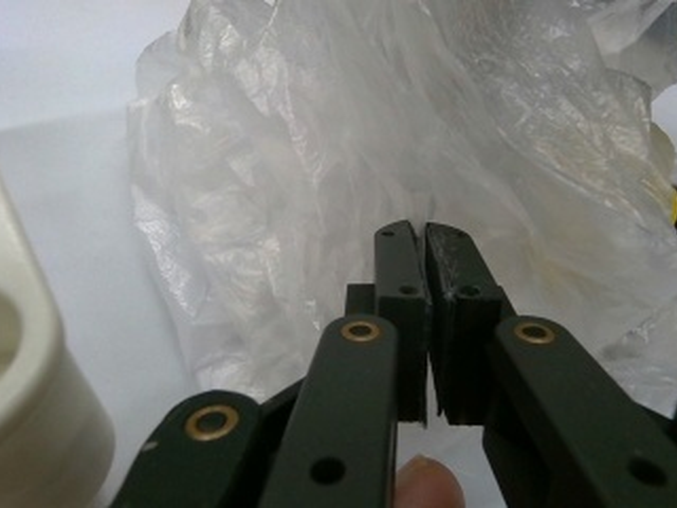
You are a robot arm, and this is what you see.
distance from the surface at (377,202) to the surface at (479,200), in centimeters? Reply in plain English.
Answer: The surface at (377,202) and the surface at (479,200) are 2.6 centimeters apart.
